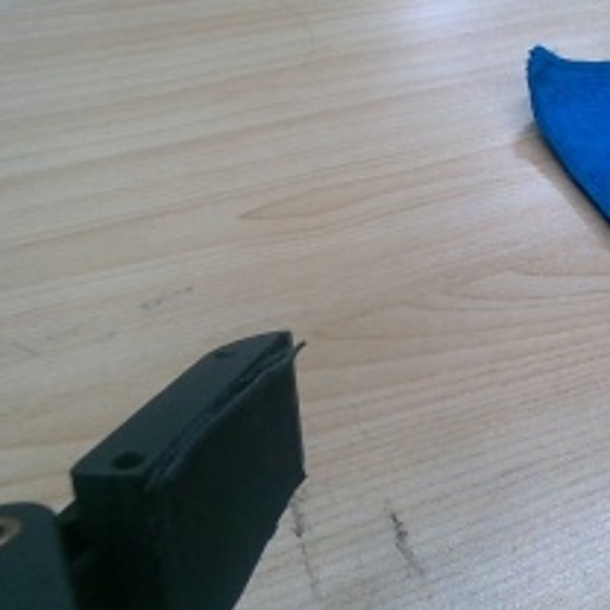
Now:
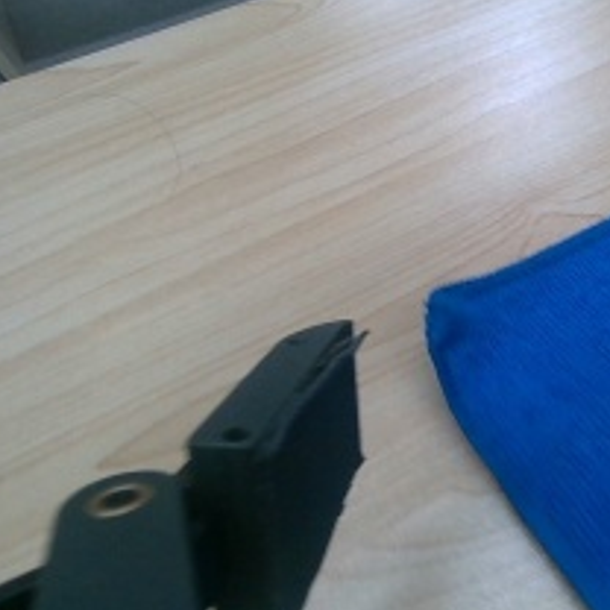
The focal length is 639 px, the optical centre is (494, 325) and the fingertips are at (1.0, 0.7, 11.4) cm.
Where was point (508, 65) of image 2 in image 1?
[584, 20]
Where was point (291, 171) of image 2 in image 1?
[403, 61]
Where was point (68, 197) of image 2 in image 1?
[223, 51]
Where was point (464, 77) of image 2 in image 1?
[547, 22]
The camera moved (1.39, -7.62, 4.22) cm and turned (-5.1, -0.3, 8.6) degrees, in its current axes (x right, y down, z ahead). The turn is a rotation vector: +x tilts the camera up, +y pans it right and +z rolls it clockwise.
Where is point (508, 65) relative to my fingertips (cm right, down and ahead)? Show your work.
In image 1: (584, 20)
Lens distortion: small
Without the rotation = (584, 20) rotated by (5.1, 0.3, -8.6) degrees = (539, -64)
Parallax in y = -64 - 65 = -129 px
Pixels from centre = -64 - 325 = -389 px
Depth = (focal length · move down - pixels from centre · move ahead) / parallax = (639 · (-7.62) - (-389) · 4.22) / (-129) = (-4869.18 - (-1641.58)) / (-129) = -3227.6 / (-129) = 25.0 cm
Right of the camera = (x - centre x) · depth / focal length = (508 - 494) · 25.0 / 639 = 0.5 cm
Down from the camera = (y - centre y) · depth / focal length = (65 - 325) · 25.0 / 639 = -10.2 cm
Offset = (right, down, depth) - fingertips = (0.5, -10.2, 25.0) - (1.0, 0.7, 11.4) = (-0.5, -10.9, 13.6) cm
Would closing now pinch that exact spot? no
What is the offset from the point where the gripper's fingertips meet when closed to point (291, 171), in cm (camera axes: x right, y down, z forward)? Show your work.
In image 1: (403, 61)
Lens distortion: small
Without the rotation = (403, 61) rotated by (5.1, 0.3, -8.6) degrees = (358, 10)
Parallax in y = 10 - 171 = -161 px
Pixels from centre = 10 - 325 = -315 px
Depth = (focal length · move down - pixels from centre · move ahead) / parallax = (639 · (-7.62) - (-315) · 4.22) / (-161) = (-4869.18 - (-1329.3)) / (-161) = -3539.88 / (-161) = 22.0 cm
Right of the camera = (x - centre x) · depth / focal length = (291 - 494) · 22.0 / 639 = -7.0 cm
Down from the camera = (y - centre y) · depth / focal length = (171 - 325) · 22.0 / 639 = -5.3 cm
Offset = (right, down, depth) - fingertips = (-7.0, -5.3, 22.0) - (1.0, 0.7, 11.4) = (-8.0, -6.0, 10.6) cm
Would closing now pinch that exact spot? no
